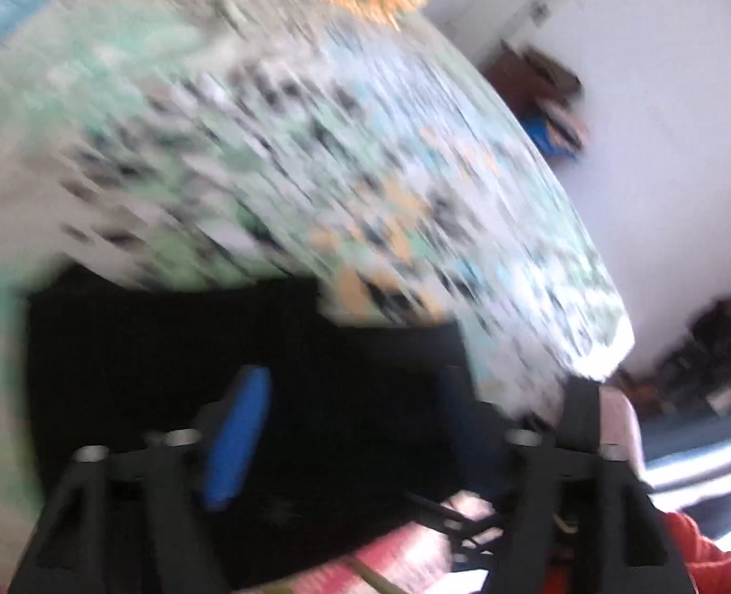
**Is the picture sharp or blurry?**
The picture is blurry, as if the camera was moving.

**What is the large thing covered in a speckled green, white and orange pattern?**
A surface with a patterned covering

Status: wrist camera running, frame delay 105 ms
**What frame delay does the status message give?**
The status message gives a frame delay of 105 ms.

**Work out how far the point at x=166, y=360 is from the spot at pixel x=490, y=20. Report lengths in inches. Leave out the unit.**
128.2

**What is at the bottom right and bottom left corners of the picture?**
Dark gripper fingers are at both bottom corners.

